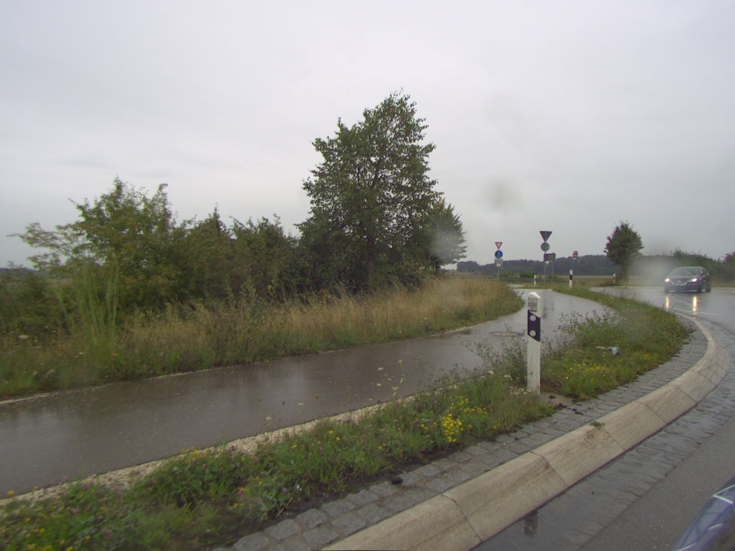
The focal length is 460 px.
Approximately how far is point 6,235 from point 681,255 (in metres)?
53.0

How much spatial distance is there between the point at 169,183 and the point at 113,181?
4.55ft

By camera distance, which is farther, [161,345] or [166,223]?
[166,223]

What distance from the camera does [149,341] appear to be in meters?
6.53

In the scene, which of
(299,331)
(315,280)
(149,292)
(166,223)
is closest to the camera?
(299,331)

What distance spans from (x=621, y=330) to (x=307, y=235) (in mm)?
8619

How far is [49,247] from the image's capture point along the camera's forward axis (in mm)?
10881

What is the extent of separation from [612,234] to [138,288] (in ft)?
154

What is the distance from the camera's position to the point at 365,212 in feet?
39.6

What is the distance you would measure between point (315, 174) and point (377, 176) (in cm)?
189

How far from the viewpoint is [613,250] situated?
45404mm

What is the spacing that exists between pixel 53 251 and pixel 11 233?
2.93 feet

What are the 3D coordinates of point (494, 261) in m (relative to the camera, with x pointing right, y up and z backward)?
(9.88, 1.08, -35.65)

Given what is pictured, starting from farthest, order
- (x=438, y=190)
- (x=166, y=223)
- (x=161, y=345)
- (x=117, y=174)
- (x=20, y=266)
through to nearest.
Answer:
(x=438, y=190)
(x=166, y=223)
(x=117, y=174)
(x=20, y=266)
(x=161, y=345)

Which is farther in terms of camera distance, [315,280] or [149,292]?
[315,280]

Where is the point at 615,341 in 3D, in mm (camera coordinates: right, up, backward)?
(3861, -997, -7168)

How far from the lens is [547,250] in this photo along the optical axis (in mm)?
31487

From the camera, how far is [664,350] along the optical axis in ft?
22.7

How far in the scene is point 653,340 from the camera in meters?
7.04

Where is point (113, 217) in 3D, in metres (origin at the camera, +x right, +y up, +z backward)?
(-5.89, 1.30, -10.48)

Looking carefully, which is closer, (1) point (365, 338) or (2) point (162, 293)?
(1) point (365, 338)

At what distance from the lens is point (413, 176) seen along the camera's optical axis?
13.3m

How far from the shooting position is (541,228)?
103 ft
